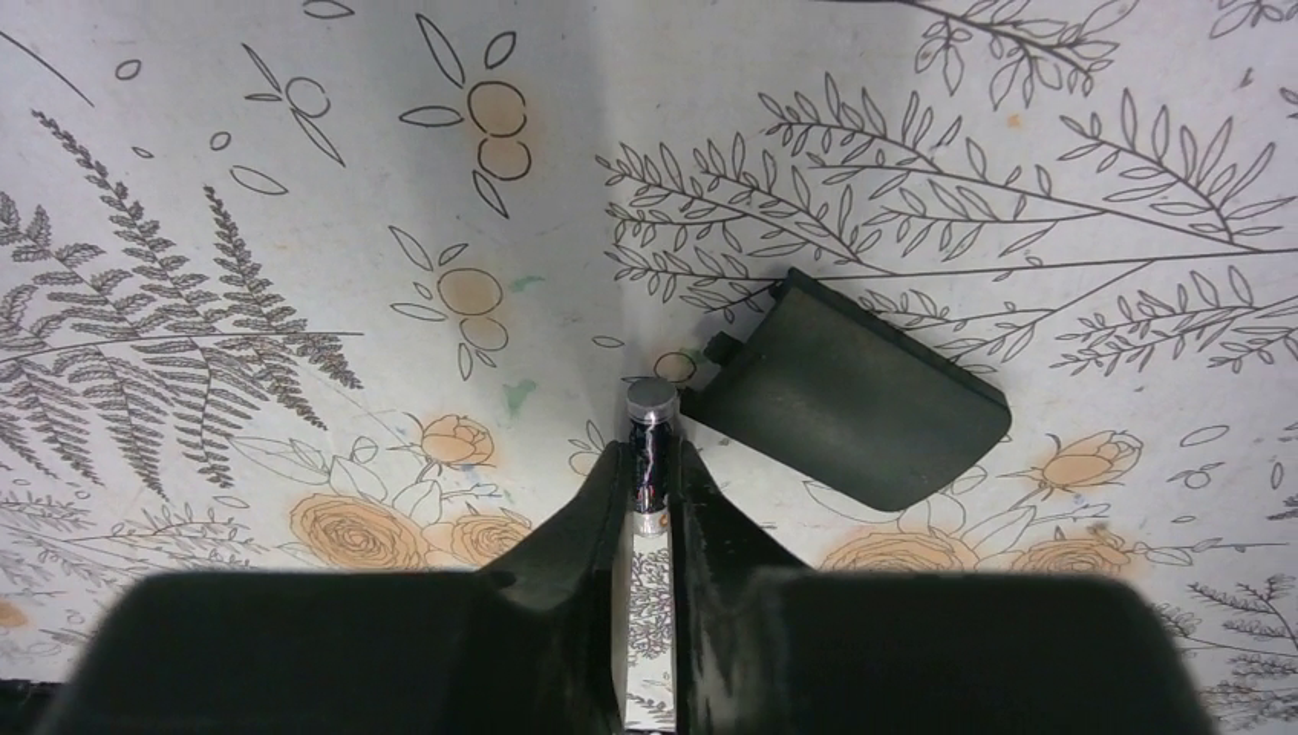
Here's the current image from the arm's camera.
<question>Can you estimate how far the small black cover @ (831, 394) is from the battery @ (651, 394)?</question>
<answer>1.4 in</answer>
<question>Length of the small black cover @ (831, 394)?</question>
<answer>2.3 in</answer>
